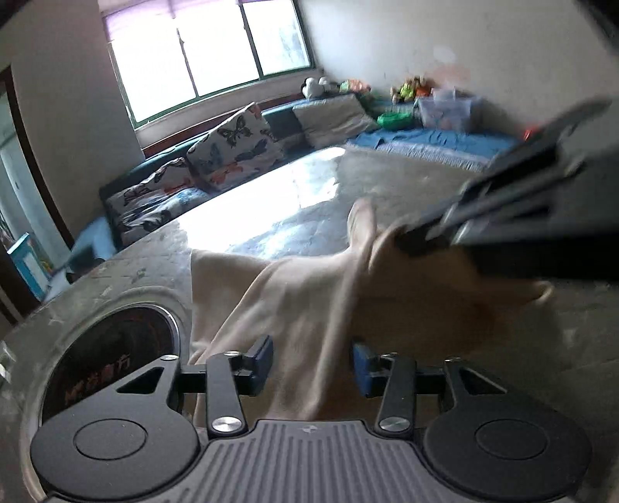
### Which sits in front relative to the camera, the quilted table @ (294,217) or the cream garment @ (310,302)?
the cream garment

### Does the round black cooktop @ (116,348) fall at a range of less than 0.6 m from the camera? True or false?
true

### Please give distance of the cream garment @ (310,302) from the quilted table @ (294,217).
approx. 0.23 m

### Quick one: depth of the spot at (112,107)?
approx. 1.37 m

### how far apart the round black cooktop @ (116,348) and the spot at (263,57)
approx. 3.16 m

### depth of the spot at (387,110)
approx. 2.09 m

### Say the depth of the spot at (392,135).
approx. 1.80 m

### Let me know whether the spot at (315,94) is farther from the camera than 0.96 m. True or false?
true

